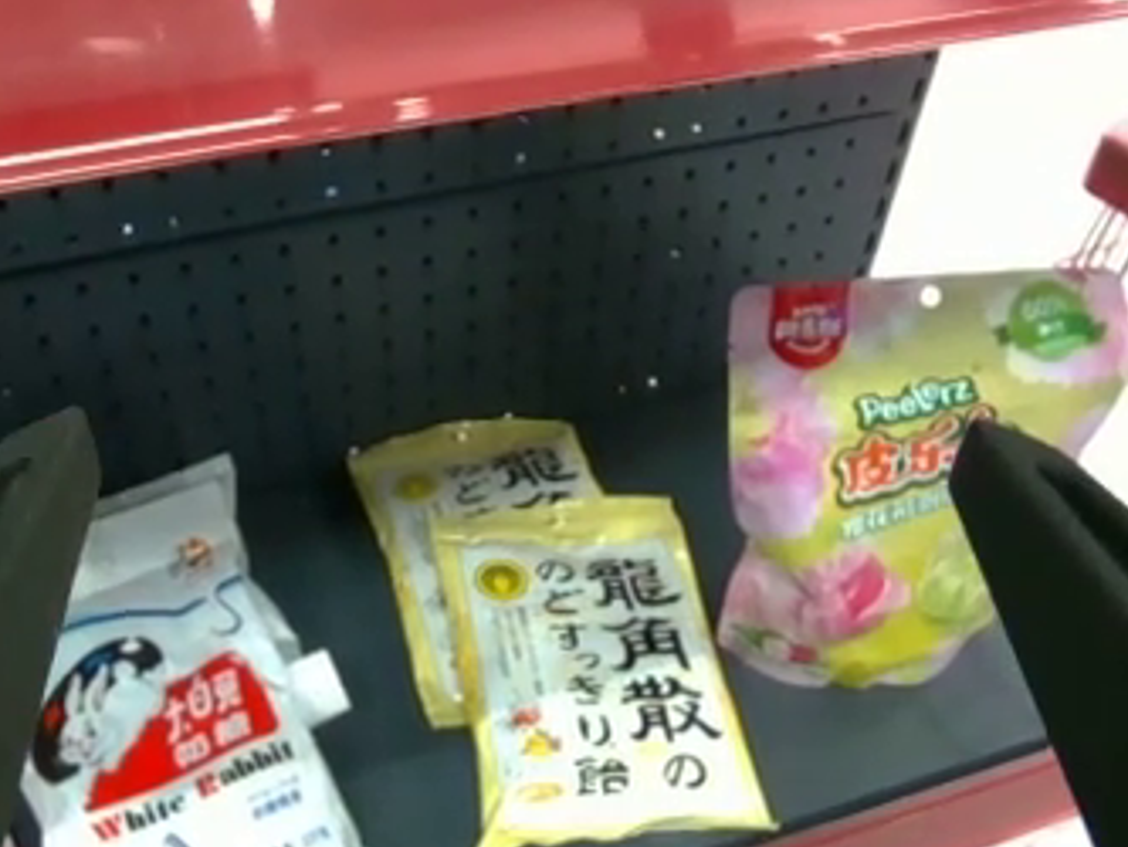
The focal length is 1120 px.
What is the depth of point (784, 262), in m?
0.664
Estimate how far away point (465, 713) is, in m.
0.527
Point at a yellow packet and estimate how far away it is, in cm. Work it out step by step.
Location: (591, 669)
Edges: (469, 693), (717, 658)
Size in pixels = √((717 - 469)² + (693 - 658)²) = 250 px
True size ≈ 12.1 cm
Depth = focal length · true size / size in pixels = 1120 · 12.1 / 250 = 54.2 cm
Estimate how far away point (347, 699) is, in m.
0.521
